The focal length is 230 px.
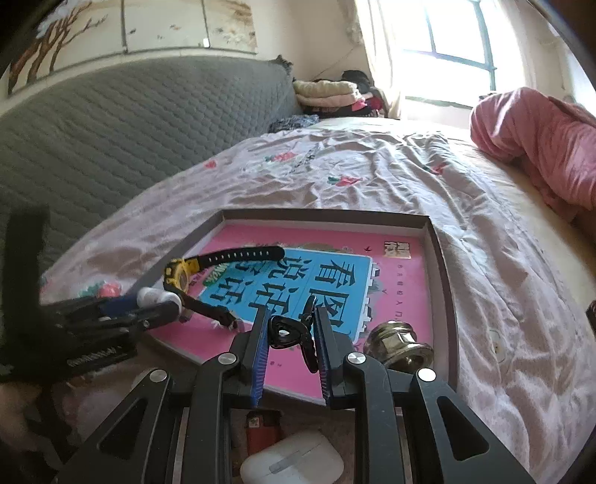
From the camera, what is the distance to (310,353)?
0.354 feet

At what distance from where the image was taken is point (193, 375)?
0.236 ft

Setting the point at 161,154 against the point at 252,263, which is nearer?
the point at 252,263

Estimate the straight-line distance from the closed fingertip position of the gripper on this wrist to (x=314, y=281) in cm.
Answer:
10.0

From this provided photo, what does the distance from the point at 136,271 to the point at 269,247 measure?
22.5 cm

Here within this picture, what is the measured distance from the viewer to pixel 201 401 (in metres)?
0.055

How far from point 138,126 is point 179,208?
0.482 meters

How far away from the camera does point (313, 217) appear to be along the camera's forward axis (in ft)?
0.986

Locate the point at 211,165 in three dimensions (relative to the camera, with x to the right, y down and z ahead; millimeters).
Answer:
(-261, -287, 662)

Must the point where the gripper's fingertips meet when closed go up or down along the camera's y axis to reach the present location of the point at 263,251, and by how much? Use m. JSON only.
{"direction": "up", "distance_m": 0.041}

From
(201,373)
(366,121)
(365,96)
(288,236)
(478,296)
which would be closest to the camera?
(201,373)

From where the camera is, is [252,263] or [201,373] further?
[252,263]

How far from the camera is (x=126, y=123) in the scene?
1.757 ft

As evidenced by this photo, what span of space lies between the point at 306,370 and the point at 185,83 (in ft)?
3.627

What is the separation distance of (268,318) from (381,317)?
0.110 meters

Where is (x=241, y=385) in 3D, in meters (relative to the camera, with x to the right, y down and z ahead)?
(-0.018, 0.045, 0.068)

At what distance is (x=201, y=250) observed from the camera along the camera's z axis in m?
0.309

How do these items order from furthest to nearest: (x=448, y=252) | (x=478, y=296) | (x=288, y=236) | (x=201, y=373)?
(x=288, y=236) > (x=448, y=252) > (x=478, y=296) > (x=201, y=373)

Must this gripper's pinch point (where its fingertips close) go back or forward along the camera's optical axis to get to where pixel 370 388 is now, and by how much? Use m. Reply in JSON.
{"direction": "back", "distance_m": 0.069}

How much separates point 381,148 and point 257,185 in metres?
0.336

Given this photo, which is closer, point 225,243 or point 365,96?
point 225,243

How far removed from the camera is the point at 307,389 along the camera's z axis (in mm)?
138

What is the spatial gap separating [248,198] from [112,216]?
441 millimetres

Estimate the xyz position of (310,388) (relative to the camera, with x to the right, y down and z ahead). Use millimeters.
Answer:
(12, 91, 138)

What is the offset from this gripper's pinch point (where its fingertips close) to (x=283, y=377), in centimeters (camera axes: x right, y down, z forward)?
(-0.9, 5.1, 2.0)

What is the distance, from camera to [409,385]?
0.064 metres

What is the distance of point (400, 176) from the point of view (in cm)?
42.9
